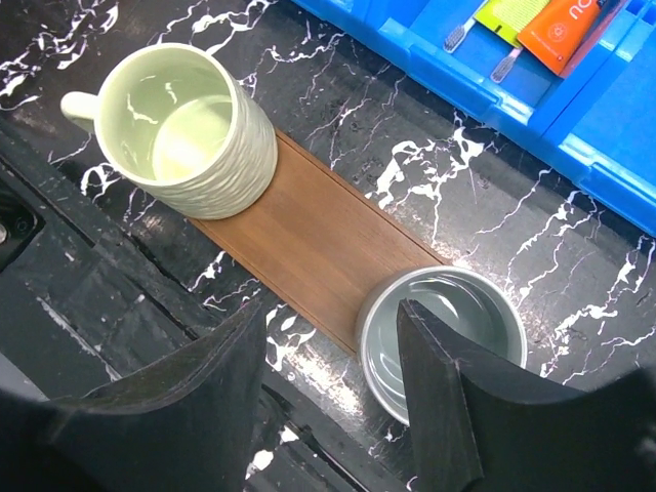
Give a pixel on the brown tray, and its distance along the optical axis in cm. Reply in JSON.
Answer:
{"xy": [323, 235], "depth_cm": 34.2}

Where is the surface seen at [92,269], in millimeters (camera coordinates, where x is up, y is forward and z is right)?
(-20, 391, -205)

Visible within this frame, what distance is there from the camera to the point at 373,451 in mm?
345

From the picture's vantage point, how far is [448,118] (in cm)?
36.9

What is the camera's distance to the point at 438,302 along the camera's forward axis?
34.8cm

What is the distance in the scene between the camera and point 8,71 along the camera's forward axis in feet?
1.374

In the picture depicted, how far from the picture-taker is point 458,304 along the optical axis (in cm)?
34.6

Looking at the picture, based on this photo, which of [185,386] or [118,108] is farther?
[118,108]

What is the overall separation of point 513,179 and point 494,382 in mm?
317

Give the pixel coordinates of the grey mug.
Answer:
[479,316]

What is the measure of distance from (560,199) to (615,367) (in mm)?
136

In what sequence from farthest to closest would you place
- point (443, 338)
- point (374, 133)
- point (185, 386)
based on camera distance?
point (374, 133), point (443, 338), point (185, 386)

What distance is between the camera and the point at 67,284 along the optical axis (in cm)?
39.1

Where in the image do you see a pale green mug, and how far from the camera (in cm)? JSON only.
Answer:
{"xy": [183, 128], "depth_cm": 35.3}

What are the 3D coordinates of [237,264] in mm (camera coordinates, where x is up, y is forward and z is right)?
(-16, 374, -76)

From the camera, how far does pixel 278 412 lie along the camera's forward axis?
1.179ft

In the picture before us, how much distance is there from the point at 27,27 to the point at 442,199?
0.416m

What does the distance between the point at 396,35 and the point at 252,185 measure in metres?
0.151

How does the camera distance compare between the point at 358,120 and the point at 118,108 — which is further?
the point at 358,120

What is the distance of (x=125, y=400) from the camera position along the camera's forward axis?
6.9 cm
